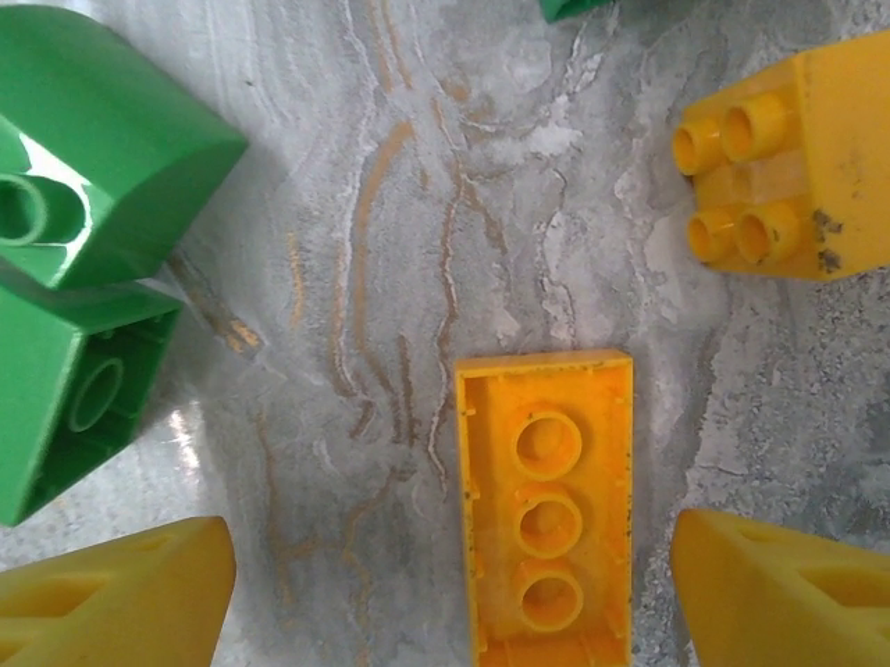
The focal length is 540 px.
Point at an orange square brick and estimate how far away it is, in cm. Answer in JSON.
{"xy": [786, 160], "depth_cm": 7.7}
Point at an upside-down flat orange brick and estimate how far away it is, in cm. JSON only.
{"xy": [547, 516], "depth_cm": 10.3}
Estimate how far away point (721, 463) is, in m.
0.115
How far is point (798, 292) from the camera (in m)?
0.110
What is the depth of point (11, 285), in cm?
7.2
